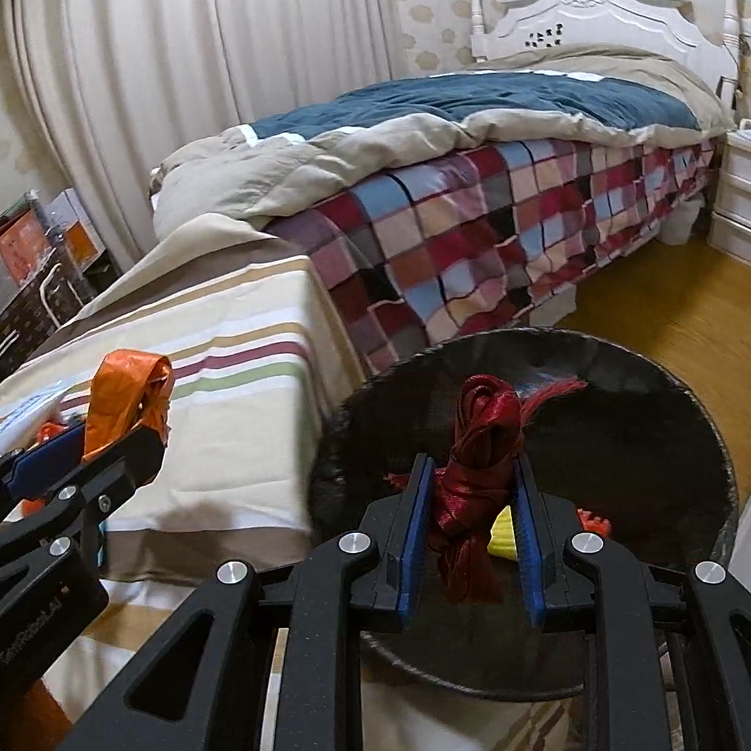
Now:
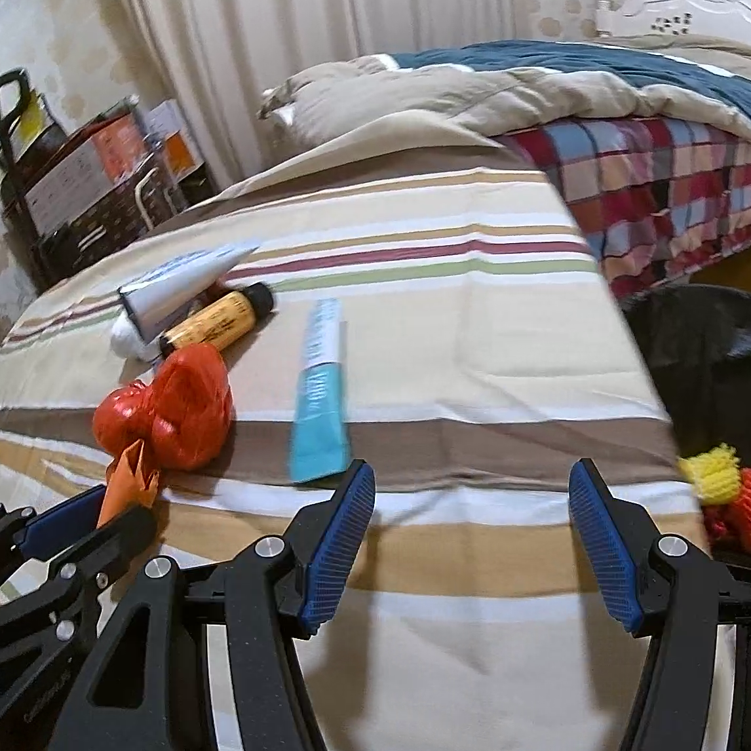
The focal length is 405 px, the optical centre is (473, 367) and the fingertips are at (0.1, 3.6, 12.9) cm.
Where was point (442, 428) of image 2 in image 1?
[147, 536]
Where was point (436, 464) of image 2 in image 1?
[142, 563]
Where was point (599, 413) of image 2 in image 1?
[238, 523]
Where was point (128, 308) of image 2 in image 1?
out of view
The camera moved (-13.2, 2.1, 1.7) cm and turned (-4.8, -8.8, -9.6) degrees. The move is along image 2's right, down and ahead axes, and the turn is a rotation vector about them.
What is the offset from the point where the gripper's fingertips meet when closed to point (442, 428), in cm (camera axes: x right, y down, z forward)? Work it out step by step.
Same point in image 1: (147, 536)
Lens distortion: too large to triangulate
Depth by eye: about 14.6 cm
Right of the camera = (x - centre x) * depth / focal length = (442 - 473) * 14.6 / 405 = -1.1 cm
Down from the camera = (y - centre y) * depth / focal length = (428 - 367) * 14.6 / 405 = 2.2 cm
From the fingertips = (right, down, depth) - fingertips = (-1.1, 2.2, 14.6) - (0.1, 3.6, 12.9) = (-1.2, -1.4, 1.7) cm
Between the fingers? no
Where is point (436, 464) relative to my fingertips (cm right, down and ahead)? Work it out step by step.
Same point in image 1: (142, 563)
Lens distortion: too large to triangulate
Depth by eye: about 13.6 cm
Right of the camera = (x - centre x) * depth / focal length = (436 - 473) * 13.6 / 405 = -1.2 cm
Down from the camera = (y - centre y) * depth / focal length = (464 - 367) * 13.6 / 405 = 3.3 cm
From the fingertips = (right, down, depth) - fingertips = (-1.2, 3.3, 13.6) - (0.1, 3.6, 12.9) = (-1.3, -0.3, 0.7) cm
Between the fingers? maybe
